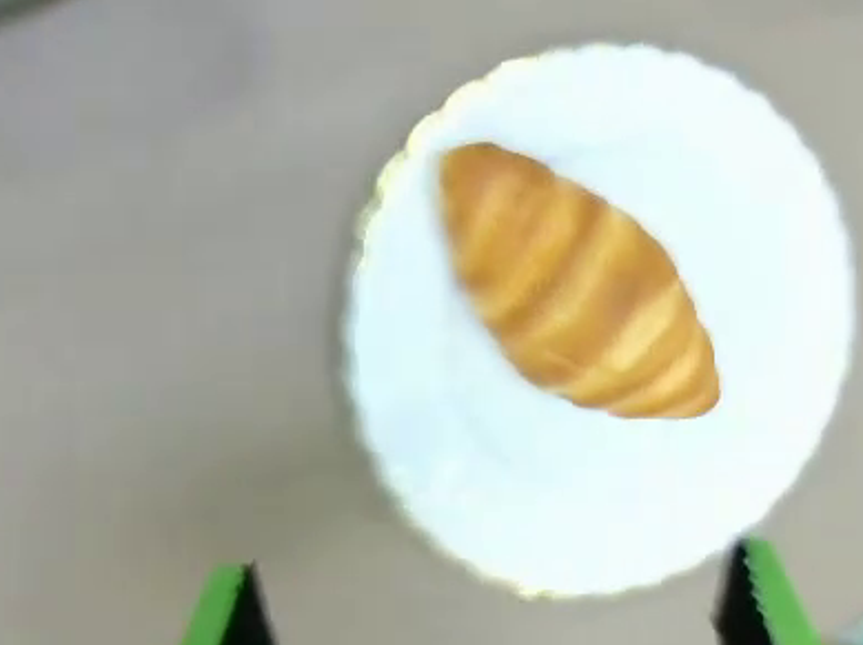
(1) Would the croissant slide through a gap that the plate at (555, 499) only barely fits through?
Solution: yes
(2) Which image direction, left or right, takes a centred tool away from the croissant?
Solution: left
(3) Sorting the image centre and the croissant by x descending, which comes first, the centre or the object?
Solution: the object
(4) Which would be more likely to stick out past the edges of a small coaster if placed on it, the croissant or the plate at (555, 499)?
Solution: the plate
